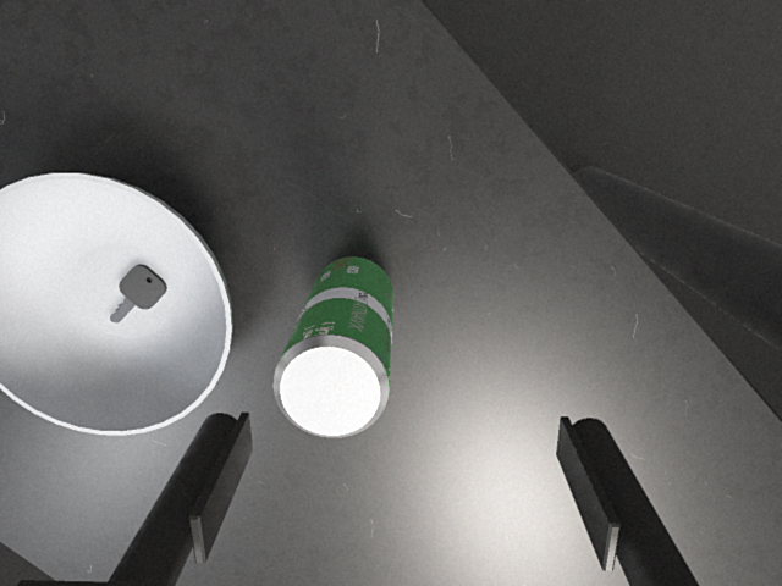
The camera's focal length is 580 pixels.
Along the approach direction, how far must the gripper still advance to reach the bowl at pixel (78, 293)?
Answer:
23.3cm
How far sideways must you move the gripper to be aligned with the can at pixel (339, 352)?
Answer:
2.9cm to the left
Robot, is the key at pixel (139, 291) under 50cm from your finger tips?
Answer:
Yes
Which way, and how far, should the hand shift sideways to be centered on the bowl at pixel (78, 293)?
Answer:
21.7cm to the left
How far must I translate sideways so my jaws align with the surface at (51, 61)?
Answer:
21.0cm to the left
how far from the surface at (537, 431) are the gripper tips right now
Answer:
29.9cm
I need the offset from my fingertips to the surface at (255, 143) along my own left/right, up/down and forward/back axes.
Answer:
9.2cm to the left / 4.9cm up / 23.8cm forward
